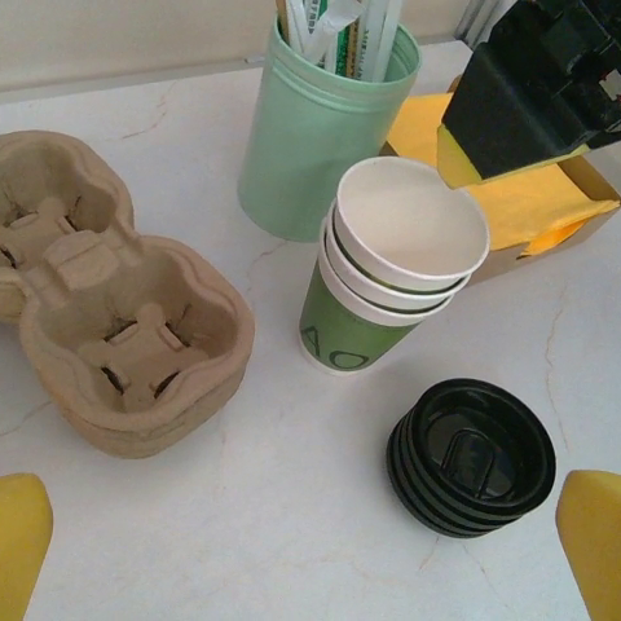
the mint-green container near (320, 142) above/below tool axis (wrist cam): 2.3 centimeters up
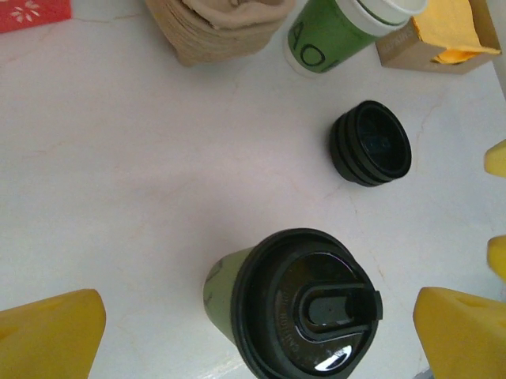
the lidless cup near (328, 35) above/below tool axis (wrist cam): 7.6 centimeters up
